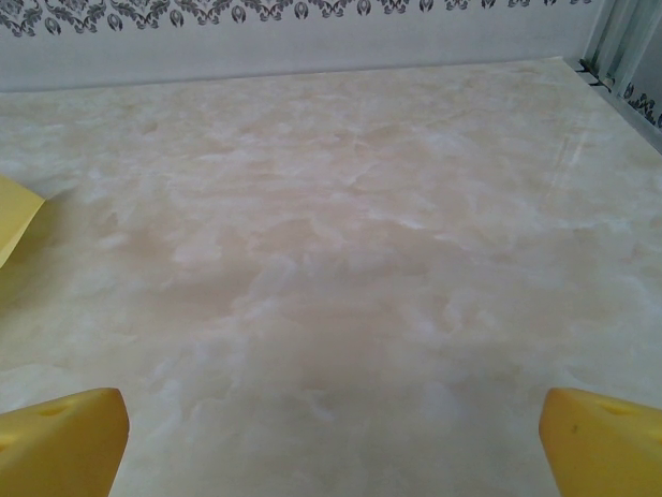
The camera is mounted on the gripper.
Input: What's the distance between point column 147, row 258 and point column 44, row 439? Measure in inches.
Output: 7.1 inches
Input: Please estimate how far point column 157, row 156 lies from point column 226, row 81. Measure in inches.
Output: 4.9 inches
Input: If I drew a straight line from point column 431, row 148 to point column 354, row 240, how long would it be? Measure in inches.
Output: 4.3 inches
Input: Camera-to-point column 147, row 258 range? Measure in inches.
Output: 9.4 inches
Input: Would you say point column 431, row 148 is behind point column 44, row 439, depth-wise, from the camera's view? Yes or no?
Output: yes
